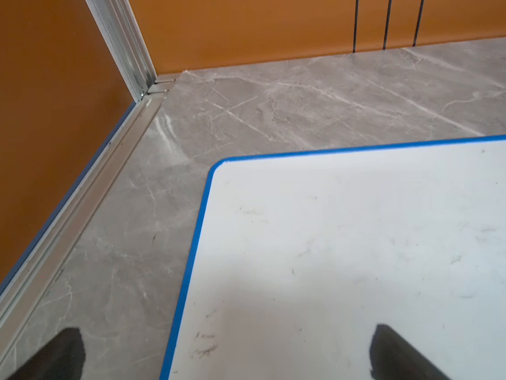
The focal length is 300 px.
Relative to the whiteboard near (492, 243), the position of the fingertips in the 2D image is lower.
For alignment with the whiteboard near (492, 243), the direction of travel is right.
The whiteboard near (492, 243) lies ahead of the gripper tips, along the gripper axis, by 3 in.
